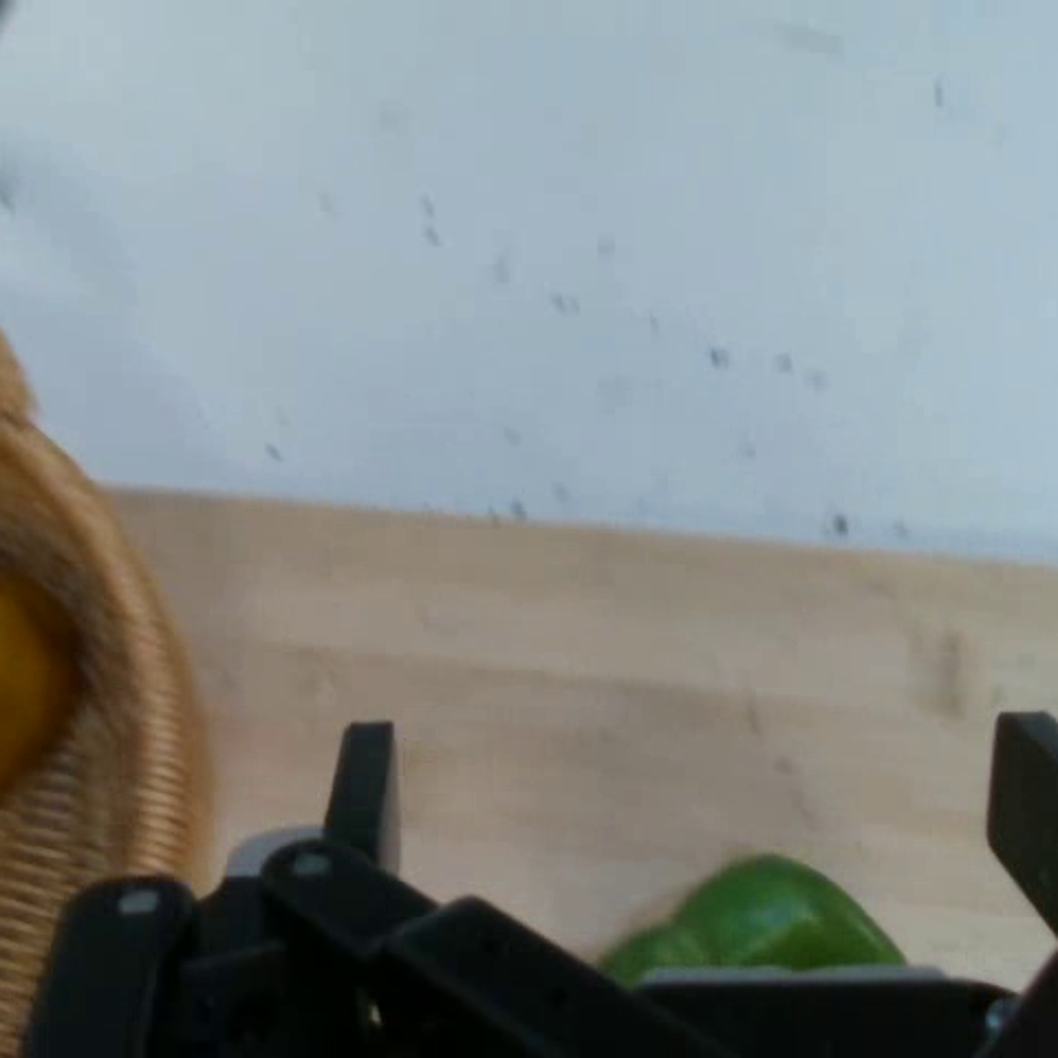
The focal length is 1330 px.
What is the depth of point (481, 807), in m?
0.36
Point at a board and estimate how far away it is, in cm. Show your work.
Location: (616, 662)
Edge pixels: (606, 943), (640, 537)
Size in pixels = √((640 - 606)² + (943 - 537)²) = 407 px
Real size ≈ 11.2 cm
Distance = focal length × real size / size in pixels = 1330 × 11.2 / 407 = 36.6 cm
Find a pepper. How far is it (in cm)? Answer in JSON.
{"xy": [757, 922], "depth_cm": 26.3}
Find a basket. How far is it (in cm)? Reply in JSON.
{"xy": [153, 728], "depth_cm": 31.4}
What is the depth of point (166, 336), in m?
0.45
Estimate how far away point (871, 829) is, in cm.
34.2
